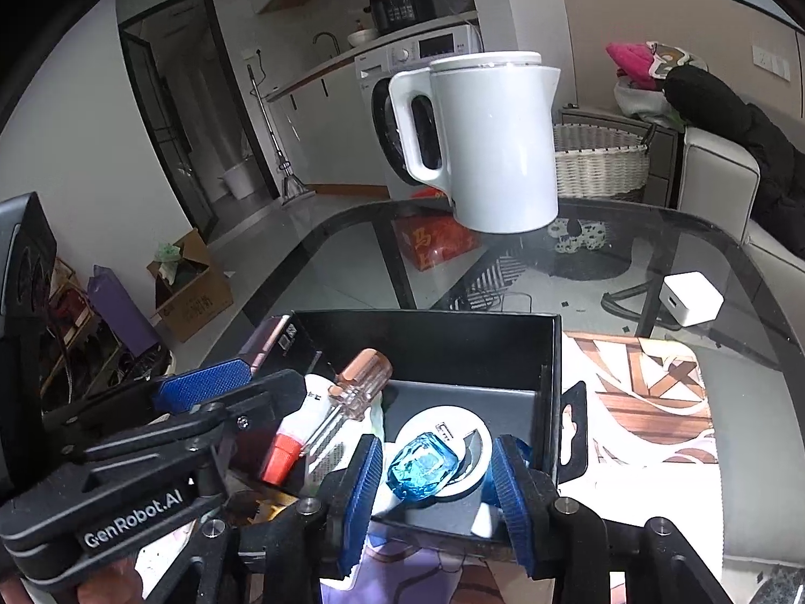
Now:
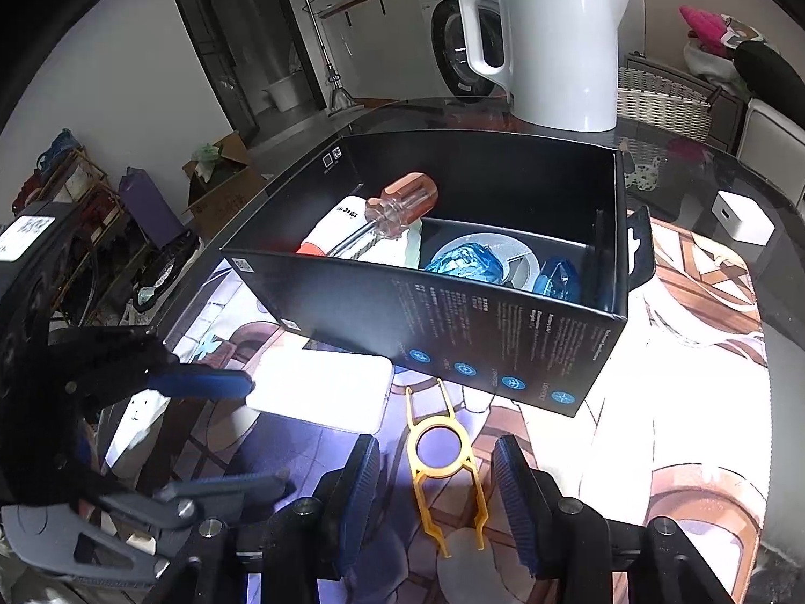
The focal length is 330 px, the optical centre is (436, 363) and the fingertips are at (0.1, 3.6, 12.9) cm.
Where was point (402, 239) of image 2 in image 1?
[366, 418]
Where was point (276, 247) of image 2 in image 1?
[254, 444]
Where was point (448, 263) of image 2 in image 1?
[410, 465]
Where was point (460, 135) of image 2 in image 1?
[405, 313]
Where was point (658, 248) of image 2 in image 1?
[606, 372]
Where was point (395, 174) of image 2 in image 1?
[350, 350]
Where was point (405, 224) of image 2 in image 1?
[366, 405]
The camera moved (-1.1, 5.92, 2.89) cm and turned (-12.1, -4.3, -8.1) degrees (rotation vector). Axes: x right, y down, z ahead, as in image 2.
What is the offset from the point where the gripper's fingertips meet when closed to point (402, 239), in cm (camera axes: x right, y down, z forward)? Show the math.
In image 1: (366, 418)
Lens distortion: too large to triangulate
Estimated depth: about 18.3 cm
Right of the camera: about -2.0 cm
Down from the camera: about -7.3 cm
Offset = (right, down, depth) - fingertips = (-2.0, -7.3, 18.3) - (0.1, 3.6, 12.9) = (-2.1, -10.9, 5.4) cm
Would the fingertips close on that exact spot? no
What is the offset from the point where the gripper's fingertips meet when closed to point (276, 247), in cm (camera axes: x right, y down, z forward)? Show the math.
In image 1: (254, 444)
Lens distortion: too large to triangulate
Estimated depth: about 16.4 cm
Right of the camera: about -9.1 cm
Down from the camera: about -6.6 cm
Offset = (right, down, depth) - fingertips = (-9.1, -6.6, 16.4) - (0.1, 3.6, 12.9) = (-9.2, -10.2, 3.5) cm
Would the fingertips close on that exact spot? no
